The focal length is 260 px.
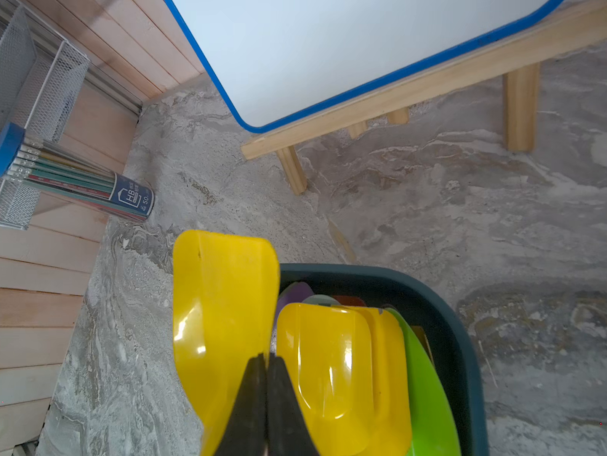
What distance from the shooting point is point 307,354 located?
185mm

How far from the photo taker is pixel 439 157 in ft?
0.79

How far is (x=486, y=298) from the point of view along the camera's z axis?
20.2 cm

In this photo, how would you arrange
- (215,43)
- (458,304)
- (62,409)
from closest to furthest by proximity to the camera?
(215,43) < (458,304) < (62,409)

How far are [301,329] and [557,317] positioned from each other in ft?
0.53

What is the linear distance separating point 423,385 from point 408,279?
57 millimetres

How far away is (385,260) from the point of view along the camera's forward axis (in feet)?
0.78

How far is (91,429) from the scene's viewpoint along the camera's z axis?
349 millimetres

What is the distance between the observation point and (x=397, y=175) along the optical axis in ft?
0.83

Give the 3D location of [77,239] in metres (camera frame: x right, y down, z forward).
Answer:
(-0.511, 0.026, 0.512)

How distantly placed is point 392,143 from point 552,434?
0.713 ft

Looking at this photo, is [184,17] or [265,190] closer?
[184,17]

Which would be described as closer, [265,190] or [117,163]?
[265,190]

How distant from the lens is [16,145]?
0.27m

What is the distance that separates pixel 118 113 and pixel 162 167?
0.26 m

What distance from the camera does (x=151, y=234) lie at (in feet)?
1.34

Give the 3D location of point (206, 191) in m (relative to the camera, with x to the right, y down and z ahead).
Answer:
(-0.149, -0.052, 0.372)

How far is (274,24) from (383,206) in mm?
164

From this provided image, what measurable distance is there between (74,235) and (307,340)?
60.9 cm

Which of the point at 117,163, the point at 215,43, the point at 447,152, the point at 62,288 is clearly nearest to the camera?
the point at 215,43

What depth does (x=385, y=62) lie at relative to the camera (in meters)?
0.18

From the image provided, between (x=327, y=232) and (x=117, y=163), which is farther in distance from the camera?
(x=117, y=163)

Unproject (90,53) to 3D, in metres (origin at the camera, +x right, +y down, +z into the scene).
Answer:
(-0.450, -0.344, 0.477)
